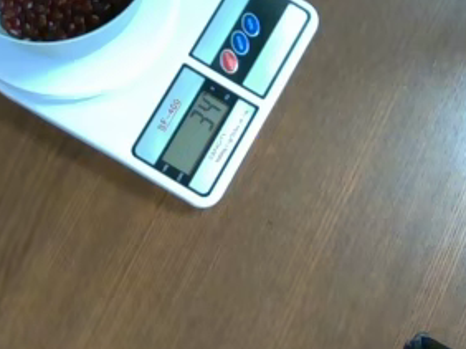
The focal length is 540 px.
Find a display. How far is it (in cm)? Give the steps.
Location: (207, 113)
Edge pixels: (175, 168), (215, 97)
Size in pixels = √((215 - 175)² + (168 - 97)²) = 81 px
Actual size ≈ 5.2 cm
Depth = focal length × actual size / size in pixels = 540 × 5.2 / 81 = 34.7 cm
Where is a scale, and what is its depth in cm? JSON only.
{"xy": [171, 108], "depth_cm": 33.8}
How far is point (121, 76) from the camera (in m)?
0.332
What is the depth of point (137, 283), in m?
0.339
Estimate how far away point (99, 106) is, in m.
0.337
